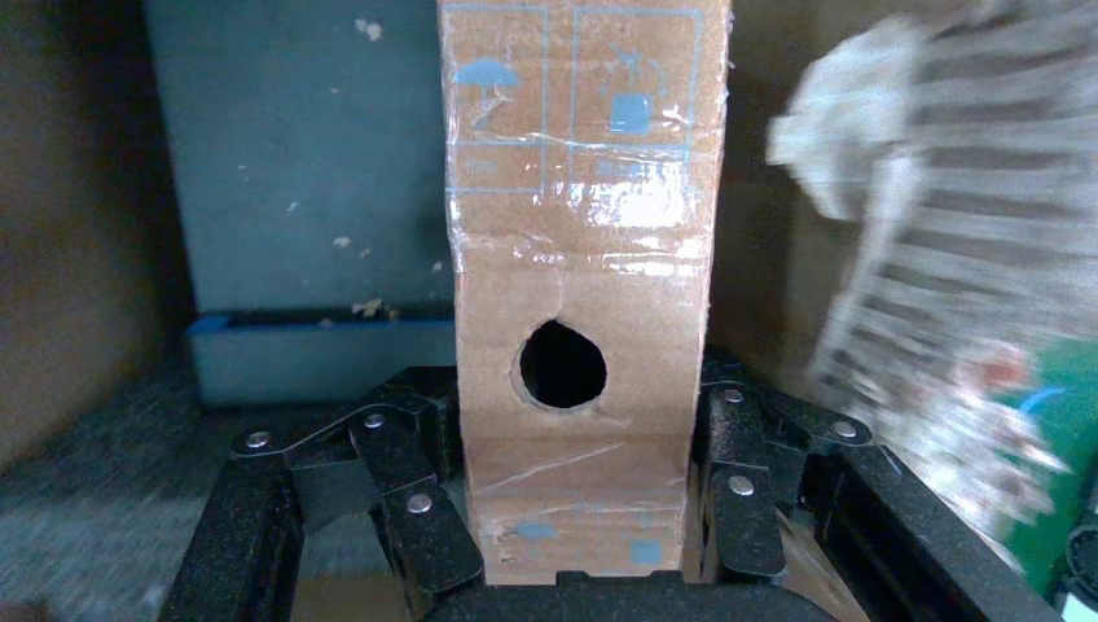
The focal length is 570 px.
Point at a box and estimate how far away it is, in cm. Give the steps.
Position in the image: (579, 279)
Edges: (456, 292), (708, 292)
Size in the image = 708 - 456 = 252 px
Actual size ≈ 4.8 cm
Distance = focal length · actual size / size in the image = 570 · 4.8 / 252 = 10.9 cm
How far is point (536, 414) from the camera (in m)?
0.12
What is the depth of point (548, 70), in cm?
9.6
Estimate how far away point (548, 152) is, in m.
0.10
